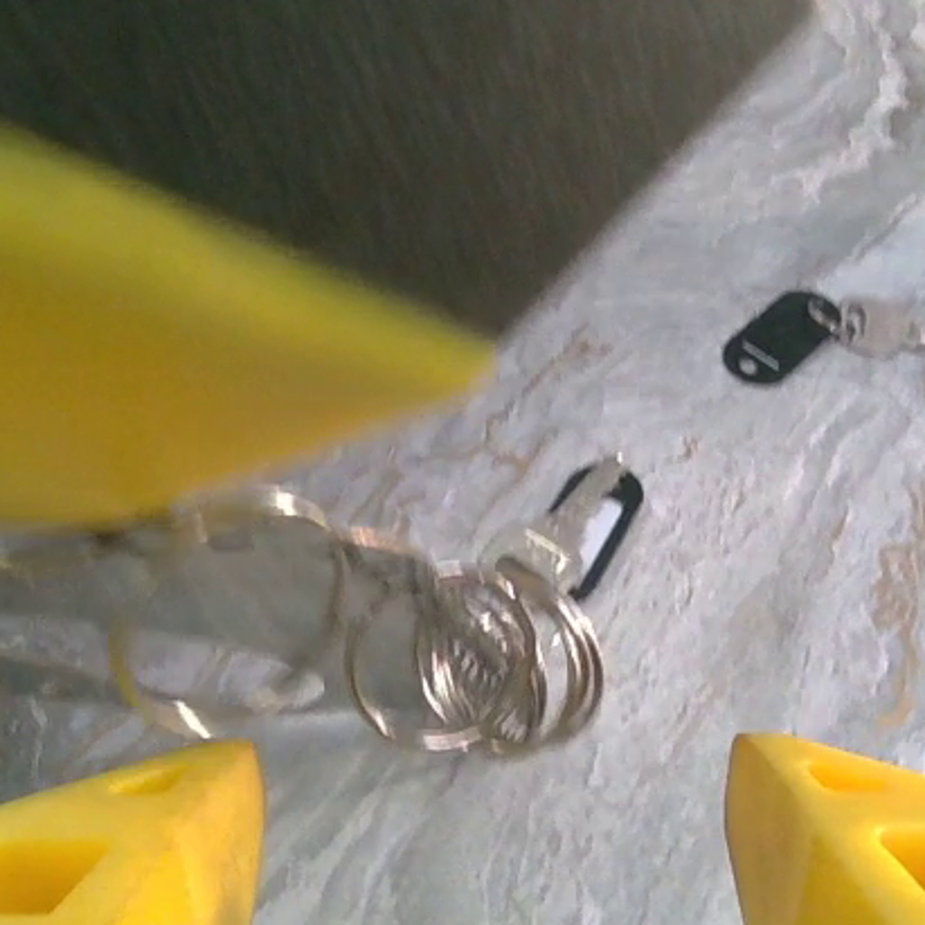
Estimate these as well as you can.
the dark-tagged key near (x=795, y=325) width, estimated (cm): 2
